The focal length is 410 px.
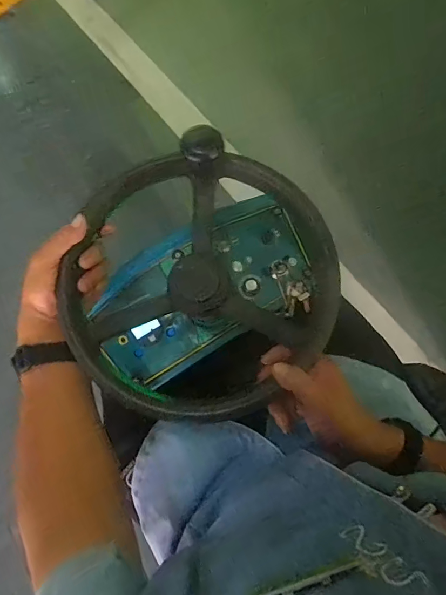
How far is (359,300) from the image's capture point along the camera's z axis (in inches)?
62.55

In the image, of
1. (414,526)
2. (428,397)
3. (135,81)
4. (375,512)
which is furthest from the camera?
(135,81)

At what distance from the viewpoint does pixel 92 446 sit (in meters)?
0.429

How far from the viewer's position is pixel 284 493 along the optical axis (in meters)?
0.404

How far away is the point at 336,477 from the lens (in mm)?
380

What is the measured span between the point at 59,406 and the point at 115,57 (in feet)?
6.912

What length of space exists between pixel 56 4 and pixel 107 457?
2647mm

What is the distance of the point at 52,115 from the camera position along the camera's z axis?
75.35 inches

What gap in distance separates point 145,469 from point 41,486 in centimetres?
22.0

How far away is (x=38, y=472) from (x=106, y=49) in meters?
2.203

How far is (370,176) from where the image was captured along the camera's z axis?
1.456m

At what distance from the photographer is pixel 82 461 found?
41.8cm

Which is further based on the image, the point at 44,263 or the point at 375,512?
the point at 44,263

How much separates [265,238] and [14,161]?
5.745 feet

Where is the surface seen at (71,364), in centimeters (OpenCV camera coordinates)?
(-16.6, 7.3, 45.1)

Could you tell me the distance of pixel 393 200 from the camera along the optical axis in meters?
1.341

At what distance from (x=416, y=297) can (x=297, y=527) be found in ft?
4.137

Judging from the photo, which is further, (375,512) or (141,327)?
(141,327)

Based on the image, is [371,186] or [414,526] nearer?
[414,526]

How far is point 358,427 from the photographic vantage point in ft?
1.386

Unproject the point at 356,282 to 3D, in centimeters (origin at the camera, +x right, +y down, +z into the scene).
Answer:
(50.9, -5.9, 157.6)

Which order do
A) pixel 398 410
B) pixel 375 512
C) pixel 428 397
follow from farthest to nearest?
pixel 428 397 > pixel 398 410 > pixel 375 512

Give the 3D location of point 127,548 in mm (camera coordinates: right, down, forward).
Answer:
(-92, 241, 395)
